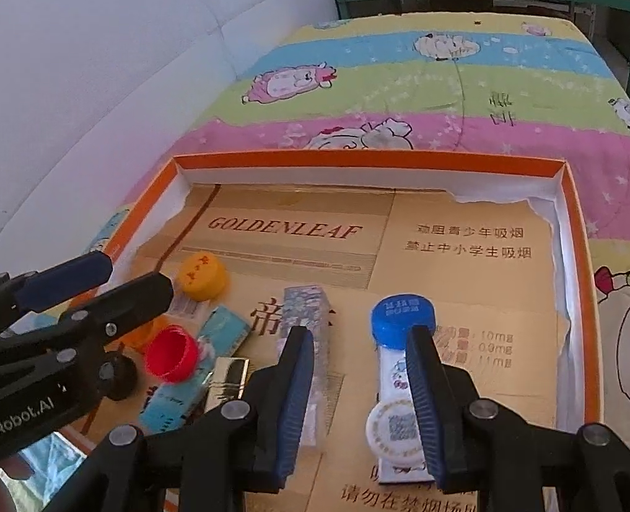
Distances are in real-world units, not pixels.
Input: How far would I have to move to get from pixel 619,33 to pixel 620,429 in a straight line? A rough figure will do. Tell me briefly.
Output: Roughly 229 cm in a straight line.
Input: Pixel 138,80 closer than 50 cm to the lens?
Output: Yes
Input: Compared to pixel 620,429, how much farther from the lens is pixel 619,33? A rough figure will do. Tell me briefly.
Output: That's about 117 cm.
Input: Give the depth of pixel 89,259 relative to the camera. A rough figure will do. Tell me briefly.
Output: The depth is 18 cm.
Input: Checking: how far is pixel 552,242 from my camera right now? A rough figure will do. Tell me briefly.
Output: About 19 cm from the camera.
